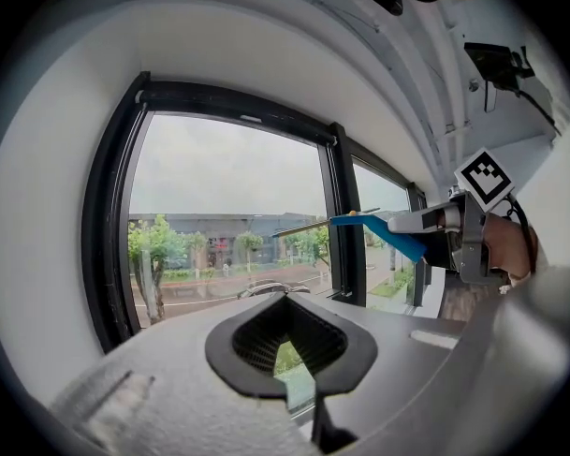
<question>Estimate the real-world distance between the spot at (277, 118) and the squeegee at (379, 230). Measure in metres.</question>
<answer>About 0.515 m</answer>
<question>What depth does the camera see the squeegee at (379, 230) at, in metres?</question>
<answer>About 0.223 m</answer>
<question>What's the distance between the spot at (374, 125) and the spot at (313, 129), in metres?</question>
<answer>About 0.431 m</answer>
